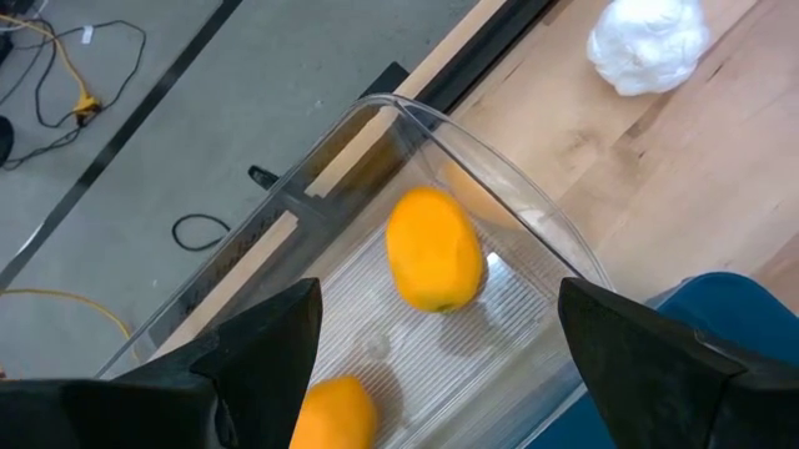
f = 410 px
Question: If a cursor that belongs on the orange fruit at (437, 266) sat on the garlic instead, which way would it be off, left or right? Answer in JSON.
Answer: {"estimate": "right"}

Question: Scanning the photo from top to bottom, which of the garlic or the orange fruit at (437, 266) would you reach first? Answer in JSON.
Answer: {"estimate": "the garlic"}

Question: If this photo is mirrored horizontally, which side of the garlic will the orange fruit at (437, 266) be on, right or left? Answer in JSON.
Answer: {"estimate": "right"}

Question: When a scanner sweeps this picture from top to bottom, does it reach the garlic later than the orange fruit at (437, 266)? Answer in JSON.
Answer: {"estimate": "no"}

